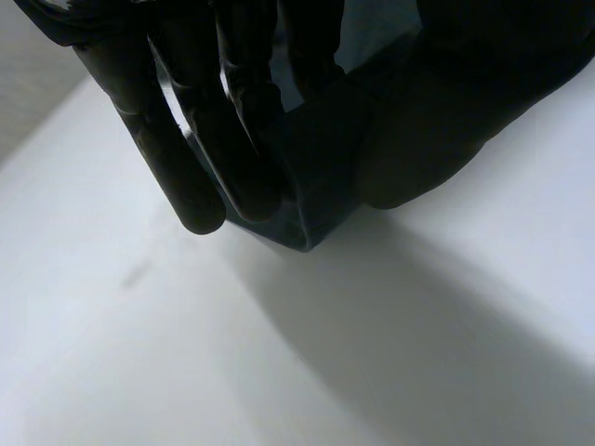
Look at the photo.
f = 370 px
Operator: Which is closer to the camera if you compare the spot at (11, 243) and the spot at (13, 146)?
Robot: the spot at (11, 243)
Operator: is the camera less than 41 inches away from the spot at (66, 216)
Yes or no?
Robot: yes
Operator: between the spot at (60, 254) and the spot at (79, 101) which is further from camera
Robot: the spot at (79, 101)
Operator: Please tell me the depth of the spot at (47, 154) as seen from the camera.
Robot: around 22.7 inches
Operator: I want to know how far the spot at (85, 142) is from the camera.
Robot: around 20.9 inches
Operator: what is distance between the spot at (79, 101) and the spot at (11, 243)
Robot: around 11.3 inches
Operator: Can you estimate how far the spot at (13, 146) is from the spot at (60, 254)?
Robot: around 15.5 inches
